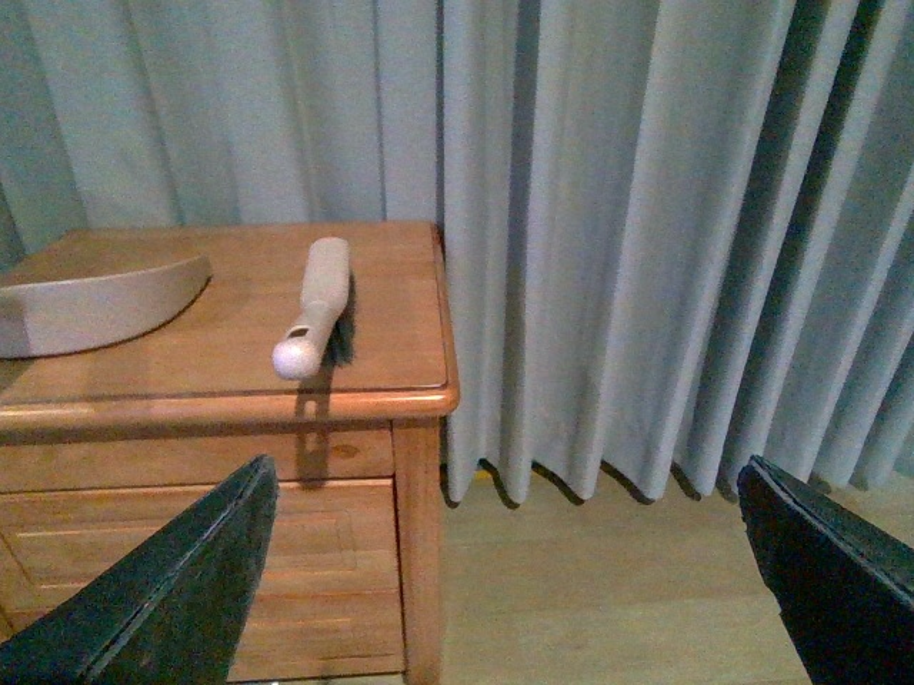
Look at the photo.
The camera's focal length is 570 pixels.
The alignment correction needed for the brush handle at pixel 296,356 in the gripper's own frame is 101 mm left and 97 mm down.
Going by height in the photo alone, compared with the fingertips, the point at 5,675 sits lower.
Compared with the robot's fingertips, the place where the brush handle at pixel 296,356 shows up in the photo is higher.
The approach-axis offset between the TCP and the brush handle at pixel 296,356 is 205 mm.
